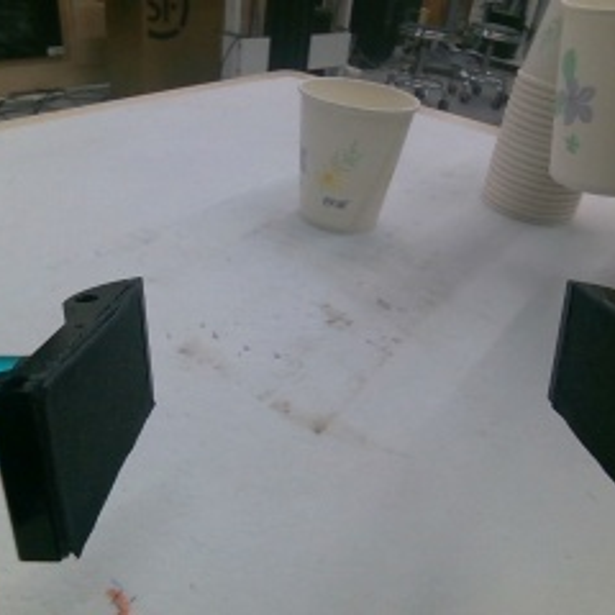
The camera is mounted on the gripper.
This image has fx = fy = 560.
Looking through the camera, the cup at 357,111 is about 31 cm away.
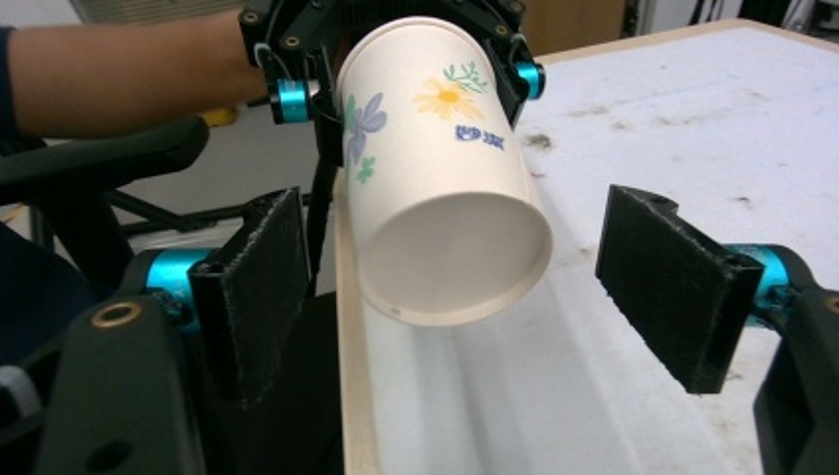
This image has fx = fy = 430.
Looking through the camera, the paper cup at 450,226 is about 11 cm away.
